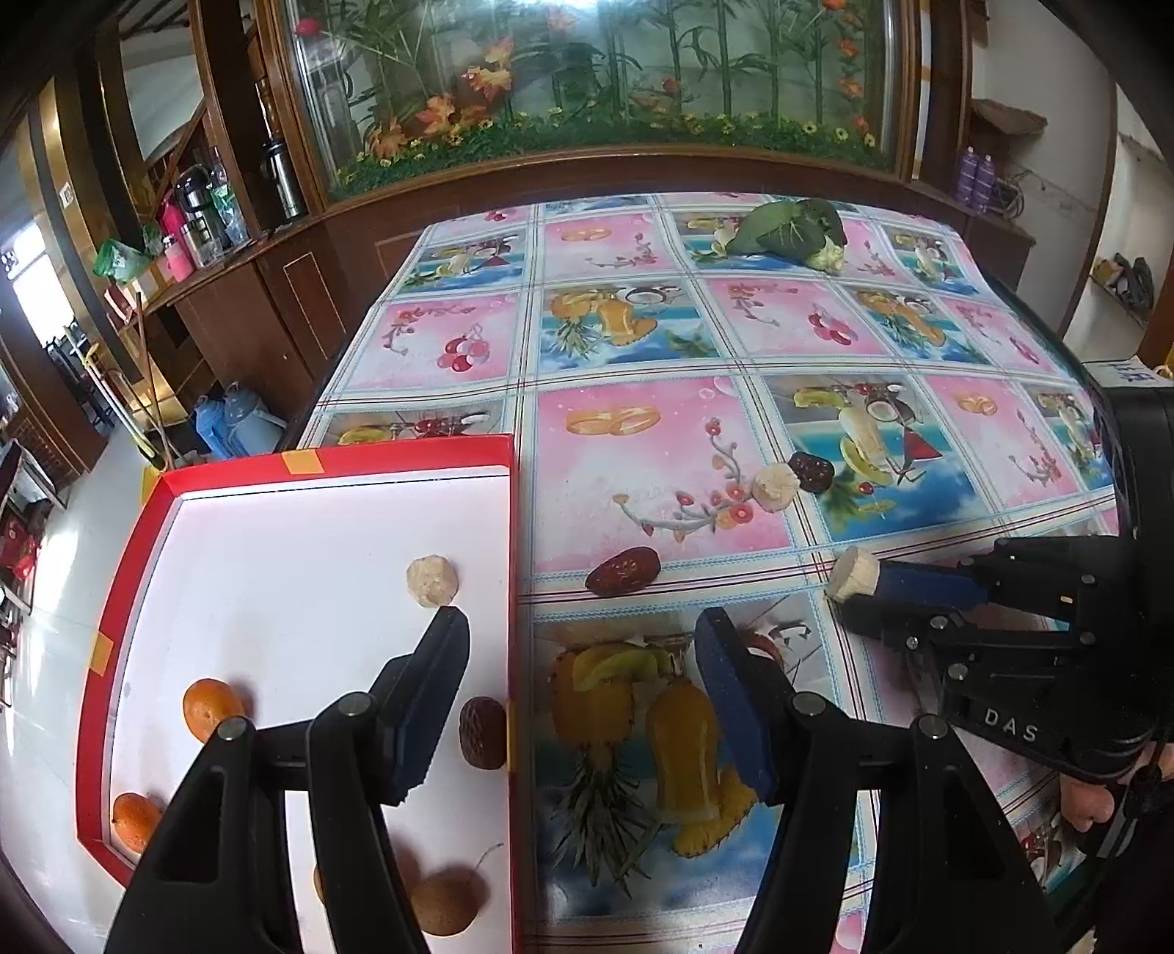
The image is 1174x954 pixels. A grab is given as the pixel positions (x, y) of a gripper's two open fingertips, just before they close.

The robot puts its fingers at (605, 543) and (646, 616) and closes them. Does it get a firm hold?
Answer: Yes

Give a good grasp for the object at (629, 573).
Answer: [[607, 547], [643, 613]]

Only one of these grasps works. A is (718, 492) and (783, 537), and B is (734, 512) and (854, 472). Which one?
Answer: B

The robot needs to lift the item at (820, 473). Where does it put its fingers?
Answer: [[770, 451], [818, 512]]

